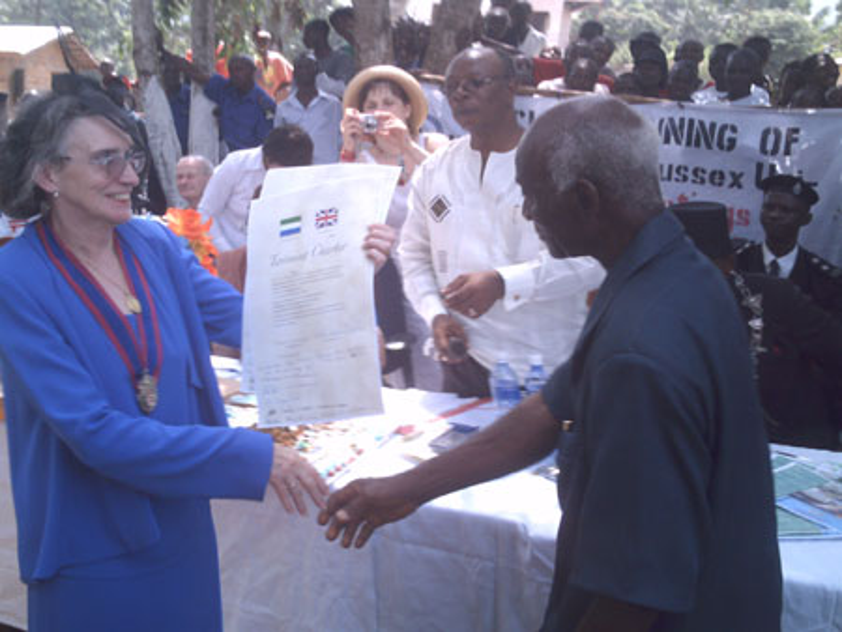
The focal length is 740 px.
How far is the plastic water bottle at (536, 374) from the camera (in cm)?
291.4
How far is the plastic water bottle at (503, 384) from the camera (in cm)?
289.3
